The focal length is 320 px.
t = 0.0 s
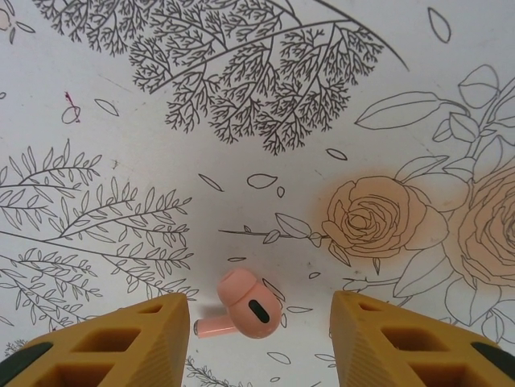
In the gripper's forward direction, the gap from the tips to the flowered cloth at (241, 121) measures 0.018 metres.
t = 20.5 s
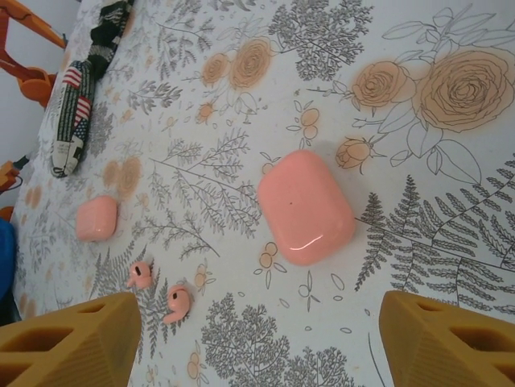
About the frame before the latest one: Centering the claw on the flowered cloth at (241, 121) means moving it 0.005 metres left and 0.051 metres up.
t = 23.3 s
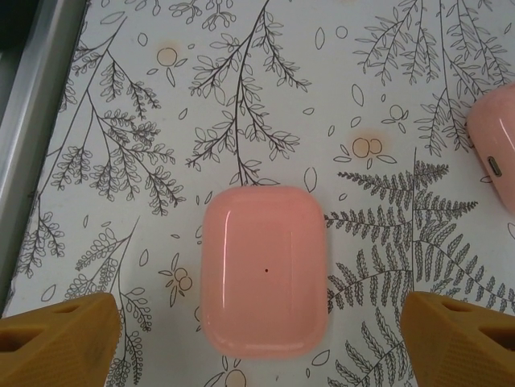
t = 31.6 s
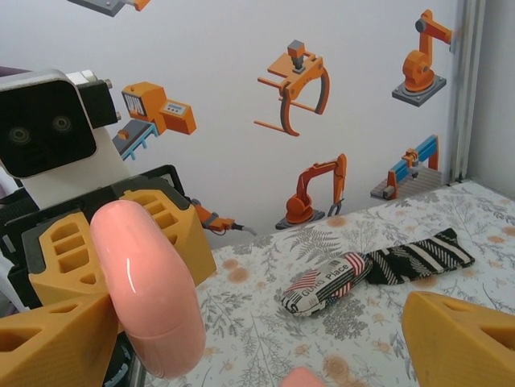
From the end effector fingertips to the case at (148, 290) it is 0.033 metres.
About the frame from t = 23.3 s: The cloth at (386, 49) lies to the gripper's right.
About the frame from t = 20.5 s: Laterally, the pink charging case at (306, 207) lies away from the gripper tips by 0.023 metres right.
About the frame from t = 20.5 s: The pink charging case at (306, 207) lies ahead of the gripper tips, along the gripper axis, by 0.071 metres.
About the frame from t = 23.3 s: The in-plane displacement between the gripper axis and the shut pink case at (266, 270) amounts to 0.002 metres right and 0.001 metres up.
